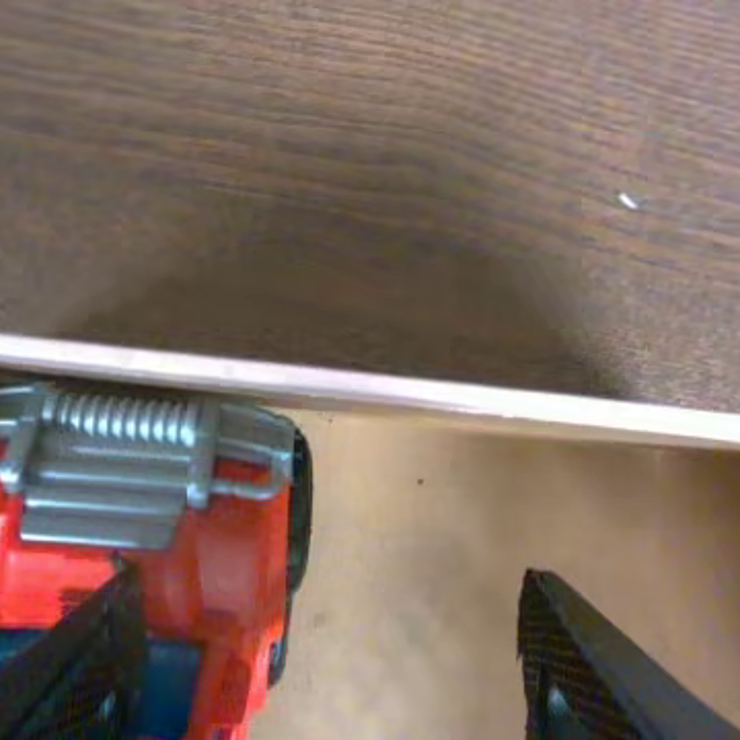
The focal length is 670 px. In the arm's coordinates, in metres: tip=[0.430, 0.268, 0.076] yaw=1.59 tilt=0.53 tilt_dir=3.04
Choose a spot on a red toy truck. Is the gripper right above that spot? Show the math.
Red toy truck: pixel (124, 512)
Spot straight below the gripper: (292, 527)
Offset right in the image ≈ -0.030 m
Offset up in the image ≈ 0.013 m
Image right, in the arm's axes = (cos(yaw), sin(yaw)) = (cos(1.59), sin(1.59)) = (-0.019, 1.000)
Image up, in the arm's axes = (-sin(yaw), cos(yaw)) = (-1.000, -0.019)
Move = offset right × image right + offset up × image up = -0.030 × (-0.019, 1.000) + 0.013 × (-1.000, -0.019) = (-0.012, -0.030) m
Target = tip + move = (0.430, 0.268) + (-0.012, -0.030) = (0.418, 0.238) m
Length of the move = √((-0.012)² + (-0.030)²) = 0.032 m
Lined up (within 0.02 m)? 0.032 ≥ 0.02, so no
